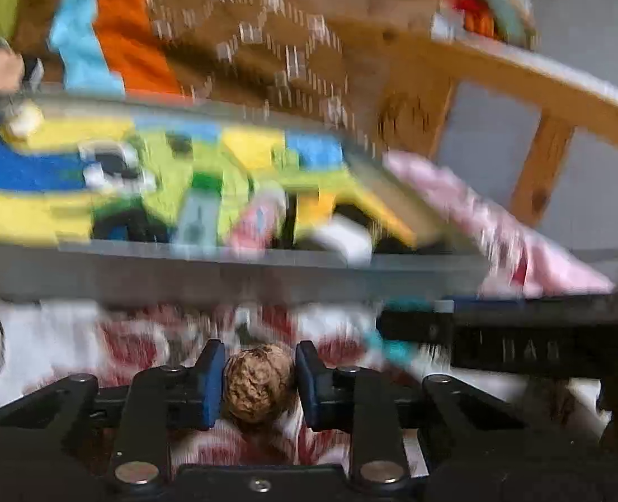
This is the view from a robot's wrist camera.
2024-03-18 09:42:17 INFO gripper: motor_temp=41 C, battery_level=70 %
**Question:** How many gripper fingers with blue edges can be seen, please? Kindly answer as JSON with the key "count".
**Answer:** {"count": 2}

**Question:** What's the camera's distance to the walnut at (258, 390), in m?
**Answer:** 0.134 metres

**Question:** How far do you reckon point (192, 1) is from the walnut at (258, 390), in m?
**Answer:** 0.518 metres

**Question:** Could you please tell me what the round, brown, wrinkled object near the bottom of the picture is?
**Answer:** It appears to be a walnut.

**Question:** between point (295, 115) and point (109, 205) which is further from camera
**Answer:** point (295, 115)

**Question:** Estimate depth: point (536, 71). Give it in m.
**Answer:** 0.455 metres

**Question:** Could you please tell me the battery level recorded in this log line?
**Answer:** The recorded battery level is 70 %.

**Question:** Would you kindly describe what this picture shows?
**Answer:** A black gripper with blue-edged fingertips is around a small brown object on a red and white patterned cloth, with a tray of assorted items above it and a wooden rail in the background.

